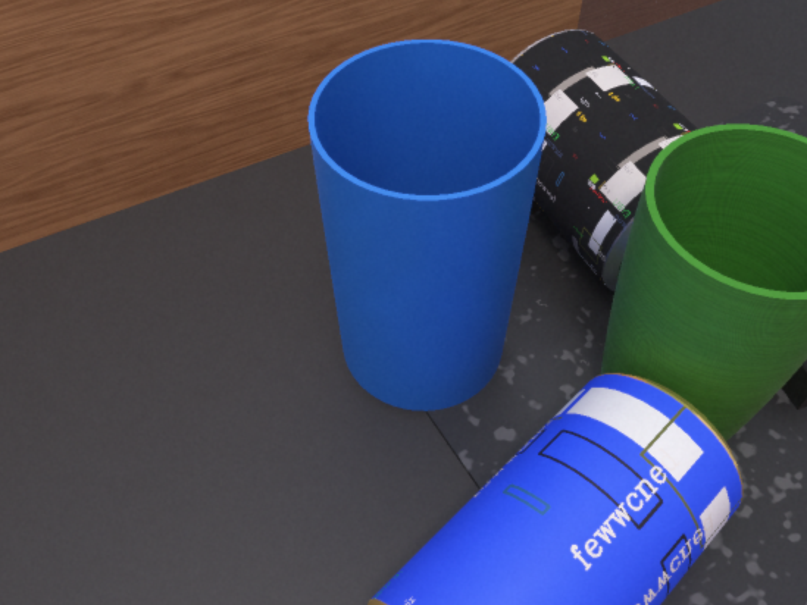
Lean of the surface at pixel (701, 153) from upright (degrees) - 0 deg
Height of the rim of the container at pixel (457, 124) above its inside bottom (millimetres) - 128 mm
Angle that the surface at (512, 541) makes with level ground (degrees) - 16 deg
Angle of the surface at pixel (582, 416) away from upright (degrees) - 49 deg
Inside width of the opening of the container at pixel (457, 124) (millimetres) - 72 mm
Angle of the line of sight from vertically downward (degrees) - 36 deg
